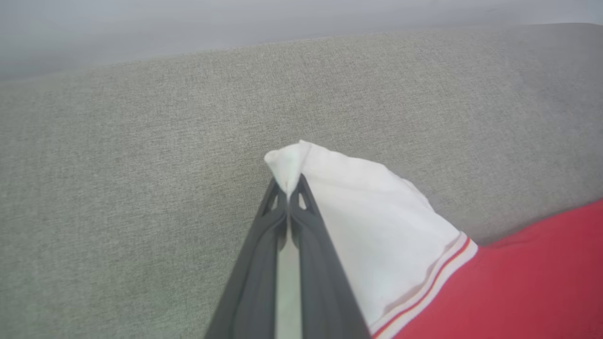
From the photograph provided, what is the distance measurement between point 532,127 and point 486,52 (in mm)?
105

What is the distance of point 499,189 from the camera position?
0.671 ft

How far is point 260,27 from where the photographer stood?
37.1 centimetres

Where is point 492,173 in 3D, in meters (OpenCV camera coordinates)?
(0.178, 0.012, 0.209)

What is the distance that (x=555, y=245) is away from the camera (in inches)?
7.62

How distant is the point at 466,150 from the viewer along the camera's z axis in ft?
0.70

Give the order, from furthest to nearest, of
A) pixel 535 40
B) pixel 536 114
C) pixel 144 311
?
pixel 535 40 → pixel 536 114 → pixel 144 311

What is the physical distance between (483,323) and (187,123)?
0.28 metres

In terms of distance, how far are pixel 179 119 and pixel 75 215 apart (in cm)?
10.2

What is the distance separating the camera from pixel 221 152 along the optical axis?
18.7 centimetres

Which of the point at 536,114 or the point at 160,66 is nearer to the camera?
the point at 160,66

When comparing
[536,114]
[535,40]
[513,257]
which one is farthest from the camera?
[535,40]

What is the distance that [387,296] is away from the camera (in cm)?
16.0

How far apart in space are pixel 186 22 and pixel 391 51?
0.974 ft

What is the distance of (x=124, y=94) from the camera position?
0.20 meters

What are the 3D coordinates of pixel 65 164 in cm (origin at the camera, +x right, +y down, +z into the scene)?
(-18.1, 0.3, 17.1)

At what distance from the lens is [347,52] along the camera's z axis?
0.24m

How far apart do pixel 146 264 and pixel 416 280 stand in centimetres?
19.2

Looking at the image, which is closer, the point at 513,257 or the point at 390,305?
the point at 390,305

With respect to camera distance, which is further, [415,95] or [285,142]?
[415,95]

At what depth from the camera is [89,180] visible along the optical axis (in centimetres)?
16.8

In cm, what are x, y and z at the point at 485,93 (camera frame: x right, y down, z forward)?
(20.1, -7.3, 24.4)

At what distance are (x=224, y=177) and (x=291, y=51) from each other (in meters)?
0.15
